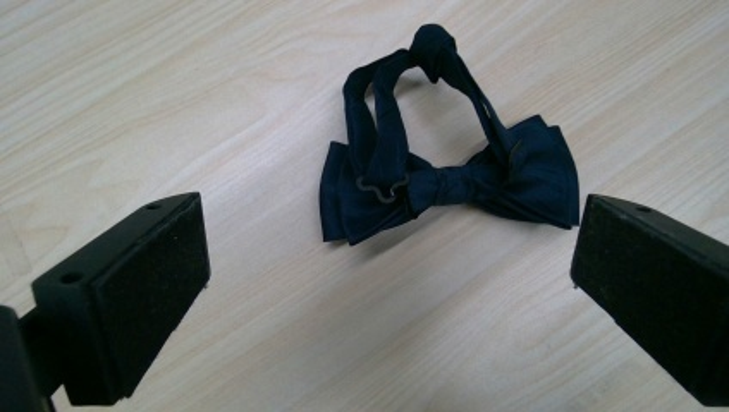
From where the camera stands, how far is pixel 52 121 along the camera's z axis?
0.195 metres

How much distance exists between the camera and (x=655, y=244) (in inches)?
2.78

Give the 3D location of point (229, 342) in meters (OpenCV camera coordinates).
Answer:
(-0.061, 0.062, 0.169)

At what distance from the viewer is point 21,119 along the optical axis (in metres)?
0.196

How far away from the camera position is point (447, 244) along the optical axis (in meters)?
0.173

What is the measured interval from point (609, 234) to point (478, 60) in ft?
0.448

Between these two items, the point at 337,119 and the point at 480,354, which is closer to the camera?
the point at 480,354

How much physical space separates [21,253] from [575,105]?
0.925ft

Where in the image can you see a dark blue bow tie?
(447, 182)

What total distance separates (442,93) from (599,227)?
0.122 m

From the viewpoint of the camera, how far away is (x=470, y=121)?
0.607ft

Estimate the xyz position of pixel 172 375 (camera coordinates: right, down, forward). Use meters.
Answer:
(-0.086, 0.076, 0.167)

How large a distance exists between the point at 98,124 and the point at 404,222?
0.547ft

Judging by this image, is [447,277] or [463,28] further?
[463,28]

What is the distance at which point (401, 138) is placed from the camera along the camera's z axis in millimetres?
162

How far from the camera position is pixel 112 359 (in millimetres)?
60

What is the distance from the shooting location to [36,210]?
0.185m
